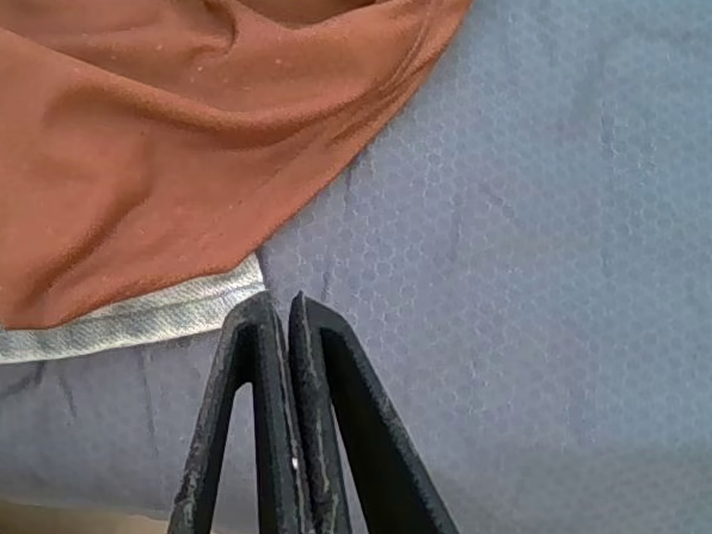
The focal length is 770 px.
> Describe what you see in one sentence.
Your dark gripper fingers point at a pale fabric edge beneath a rust-orange cloth, on a blue-grey textured surface.
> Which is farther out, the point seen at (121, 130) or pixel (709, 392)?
pixel (709, 392)
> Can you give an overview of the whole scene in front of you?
A rumpled rust-orange cloth fills the upper left, with a strip of pale, stitched fabric showing beneath its lower edge. Both lie on a blue-grey surface covered in a small honeycomb-like pattern. Your two dark gripper fingers reach in from the bottom, with their tips close to the corner of the pale fabric.
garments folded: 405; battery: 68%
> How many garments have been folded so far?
So far, 405 garments have been folded.
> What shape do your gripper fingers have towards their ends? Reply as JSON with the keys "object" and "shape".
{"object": "gripper fingers", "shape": "tapered"}
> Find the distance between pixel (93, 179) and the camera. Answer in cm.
32.9cm
